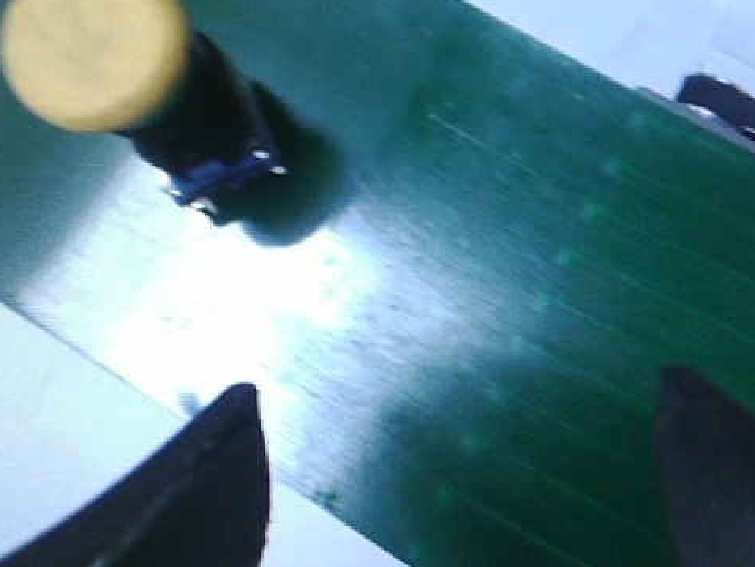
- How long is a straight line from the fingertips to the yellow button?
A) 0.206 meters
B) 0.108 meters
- B) 0.108 meters
